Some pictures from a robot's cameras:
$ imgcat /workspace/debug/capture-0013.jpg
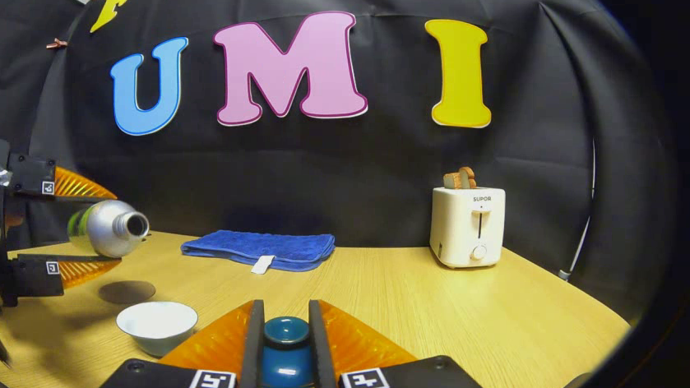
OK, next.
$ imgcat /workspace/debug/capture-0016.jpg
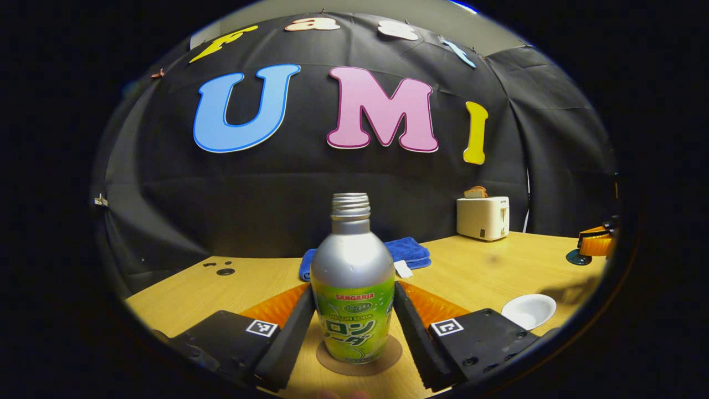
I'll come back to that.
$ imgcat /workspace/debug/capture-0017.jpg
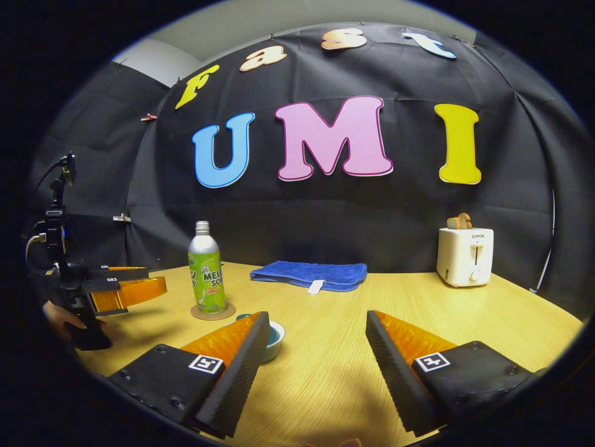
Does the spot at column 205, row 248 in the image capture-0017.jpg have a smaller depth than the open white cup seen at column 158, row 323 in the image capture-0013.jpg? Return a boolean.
false
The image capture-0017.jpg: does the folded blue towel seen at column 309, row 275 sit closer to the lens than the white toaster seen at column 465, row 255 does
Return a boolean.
false
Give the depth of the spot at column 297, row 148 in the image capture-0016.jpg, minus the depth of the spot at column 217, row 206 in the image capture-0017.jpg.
-715mm
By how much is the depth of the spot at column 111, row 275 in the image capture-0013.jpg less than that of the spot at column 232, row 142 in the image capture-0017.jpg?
407mm
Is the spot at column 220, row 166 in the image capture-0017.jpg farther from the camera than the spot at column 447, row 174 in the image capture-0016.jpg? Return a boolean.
true
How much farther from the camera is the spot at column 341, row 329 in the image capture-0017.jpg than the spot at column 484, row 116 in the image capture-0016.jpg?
144mm
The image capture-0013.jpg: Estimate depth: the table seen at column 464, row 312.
289mm
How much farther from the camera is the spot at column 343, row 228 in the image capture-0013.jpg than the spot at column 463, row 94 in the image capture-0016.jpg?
531mm
